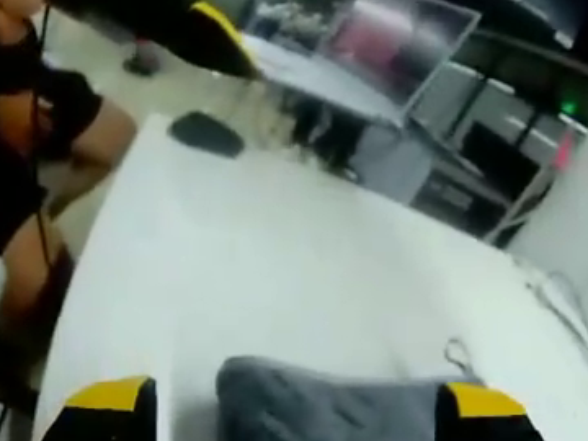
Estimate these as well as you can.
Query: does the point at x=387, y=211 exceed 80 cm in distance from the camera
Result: nope
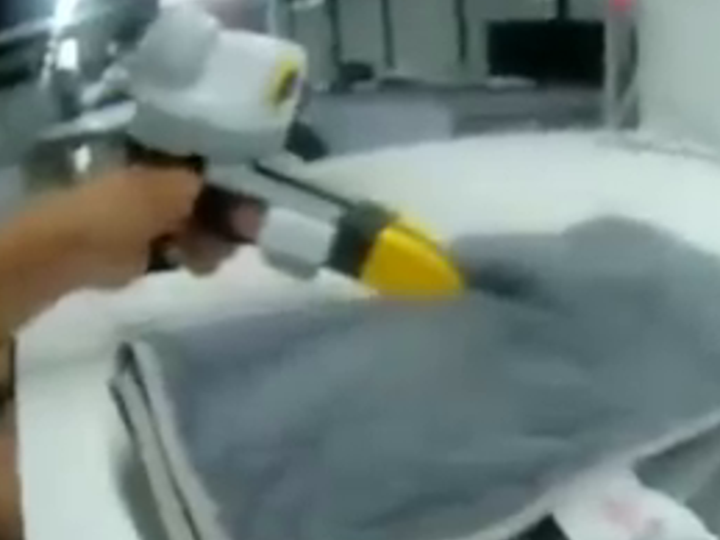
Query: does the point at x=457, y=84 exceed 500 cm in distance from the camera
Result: nope
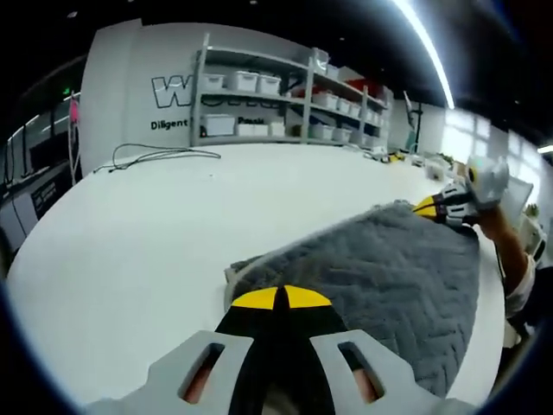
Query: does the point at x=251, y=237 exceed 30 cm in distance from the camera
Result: nope
